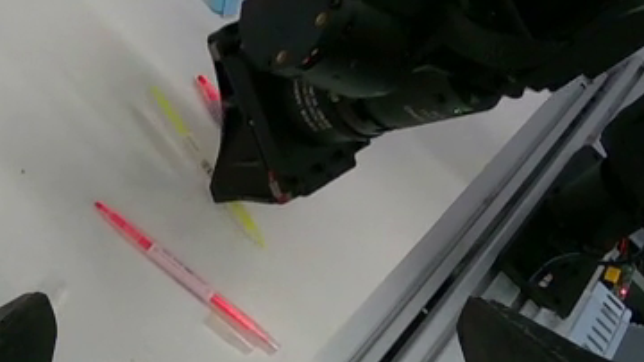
How far in front of the end effector tip, along its axis, is the yellow pen @ (251,224)? Give it in centimetres. A rough figure will do. Say it as you would aloud.
Twenty-two centimetres
Which direction and how far sideways to align the fingertips with the red-pink pen @ (118,223)? Give it in centimetres. A rough figure will do. Say it as you would aloud.
Nine centimetres left
Going 50 centimetres along the direction the fingers point: short of the red-pink pen @ (118,223) still? (Y/N)
N
